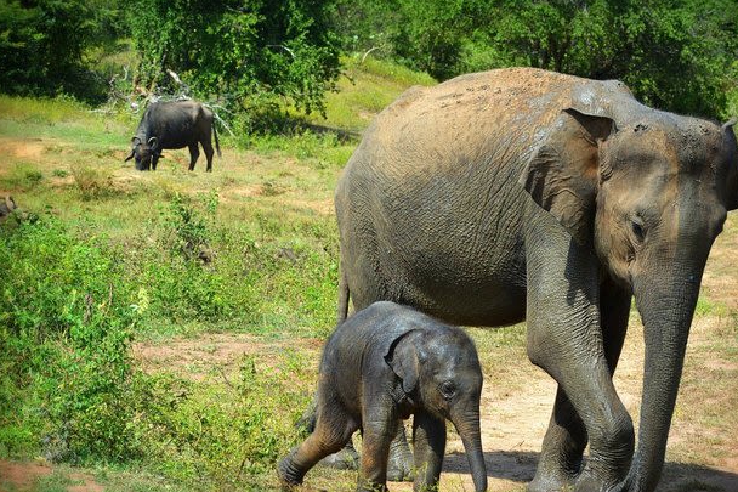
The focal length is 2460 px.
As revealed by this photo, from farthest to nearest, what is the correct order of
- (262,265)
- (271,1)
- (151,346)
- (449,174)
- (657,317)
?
(271,1)
(262,265)
(151,346)
(449,174)
(657,317)

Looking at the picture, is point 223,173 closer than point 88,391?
No

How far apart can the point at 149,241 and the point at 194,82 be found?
28357mm

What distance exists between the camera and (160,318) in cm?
2395

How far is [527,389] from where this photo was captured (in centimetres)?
2201

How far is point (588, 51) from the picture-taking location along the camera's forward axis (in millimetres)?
60374

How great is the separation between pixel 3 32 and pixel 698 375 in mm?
9649

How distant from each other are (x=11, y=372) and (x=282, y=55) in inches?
1572

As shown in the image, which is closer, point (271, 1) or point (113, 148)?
point (113, 148)

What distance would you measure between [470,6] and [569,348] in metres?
51.6

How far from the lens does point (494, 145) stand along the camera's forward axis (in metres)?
15.7

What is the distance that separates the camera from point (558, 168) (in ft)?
47.2

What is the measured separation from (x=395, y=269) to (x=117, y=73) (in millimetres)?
41748

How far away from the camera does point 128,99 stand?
182ft

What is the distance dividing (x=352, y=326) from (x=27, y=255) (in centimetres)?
763

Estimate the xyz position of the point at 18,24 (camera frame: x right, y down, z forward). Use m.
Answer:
(-2.55, -1.61, 17.96)

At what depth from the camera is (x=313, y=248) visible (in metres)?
30.7

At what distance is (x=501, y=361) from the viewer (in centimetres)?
2354

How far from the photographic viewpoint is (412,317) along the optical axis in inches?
552

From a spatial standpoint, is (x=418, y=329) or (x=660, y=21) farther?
(x=660, y=21)

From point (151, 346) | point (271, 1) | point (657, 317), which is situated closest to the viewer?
point (657, 317)

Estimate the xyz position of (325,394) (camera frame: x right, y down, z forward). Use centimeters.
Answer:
(-25, 87, 1448)

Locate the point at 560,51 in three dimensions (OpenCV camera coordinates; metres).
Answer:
(4.77, -4.85, 61.41)
